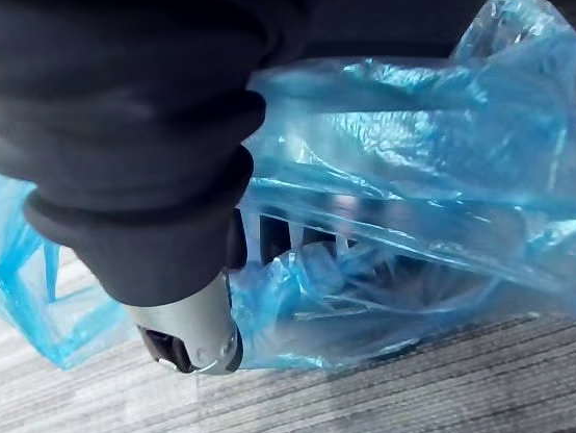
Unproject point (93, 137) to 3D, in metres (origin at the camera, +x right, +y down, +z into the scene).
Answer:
(-0.057, -0.023, 0.092)

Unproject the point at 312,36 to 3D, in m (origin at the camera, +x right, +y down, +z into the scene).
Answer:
(0.009, -0.065, 0.119)

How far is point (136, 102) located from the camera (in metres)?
0.086

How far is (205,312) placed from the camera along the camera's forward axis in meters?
0.168

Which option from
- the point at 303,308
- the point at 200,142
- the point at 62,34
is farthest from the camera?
the point at 303,308

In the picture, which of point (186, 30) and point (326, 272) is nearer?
point (186, 30)

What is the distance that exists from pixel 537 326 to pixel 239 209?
1.029ft

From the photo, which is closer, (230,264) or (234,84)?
(234,84)

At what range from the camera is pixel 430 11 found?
10.7 centimetres

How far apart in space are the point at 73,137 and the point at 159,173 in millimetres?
25

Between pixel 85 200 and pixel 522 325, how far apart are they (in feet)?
1.168

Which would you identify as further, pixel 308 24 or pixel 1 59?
pixel 308 24

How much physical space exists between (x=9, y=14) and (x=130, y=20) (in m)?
0.025

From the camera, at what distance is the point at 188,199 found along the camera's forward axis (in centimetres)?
11.6

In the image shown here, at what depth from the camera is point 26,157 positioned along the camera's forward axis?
0.097 meters

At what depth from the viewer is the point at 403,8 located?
106 millimetres

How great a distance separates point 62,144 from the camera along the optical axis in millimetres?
93

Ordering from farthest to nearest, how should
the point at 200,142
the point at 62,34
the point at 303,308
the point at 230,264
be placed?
the point at 230,264, the point at 303,308, the point at 200,142, the point at 62,34

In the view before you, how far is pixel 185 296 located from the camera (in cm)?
15.4

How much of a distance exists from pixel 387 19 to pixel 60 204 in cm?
13.2

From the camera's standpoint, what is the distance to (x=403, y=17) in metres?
0.110

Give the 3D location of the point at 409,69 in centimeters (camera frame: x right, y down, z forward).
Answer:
(3.8, -4.6, 10.3)
